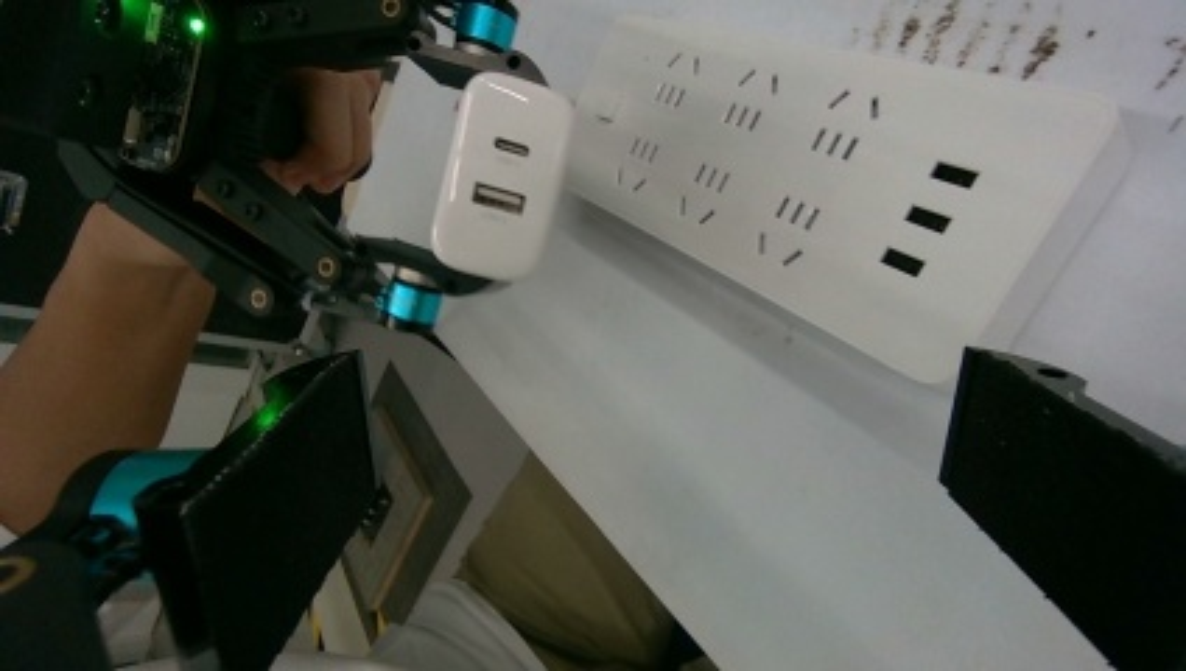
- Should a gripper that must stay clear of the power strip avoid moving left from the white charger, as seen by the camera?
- No.
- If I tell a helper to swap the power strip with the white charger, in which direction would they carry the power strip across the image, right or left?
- Left.
